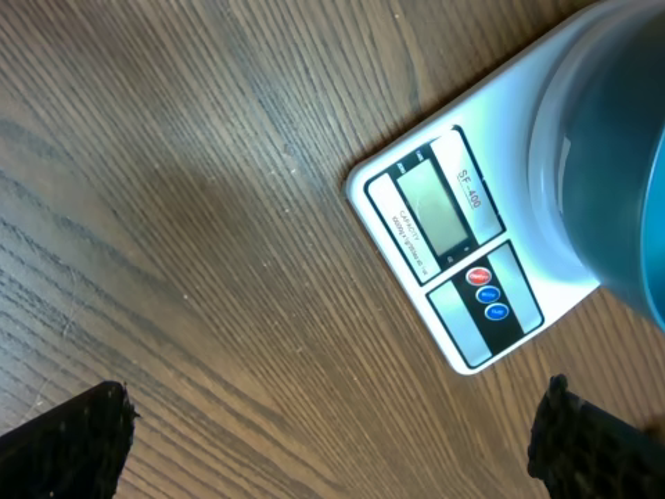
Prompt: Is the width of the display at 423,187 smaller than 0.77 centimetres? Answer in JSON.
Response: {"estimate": false}

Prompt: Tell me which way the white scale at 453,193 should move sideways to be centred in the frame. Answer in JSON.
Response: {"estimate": "left"}

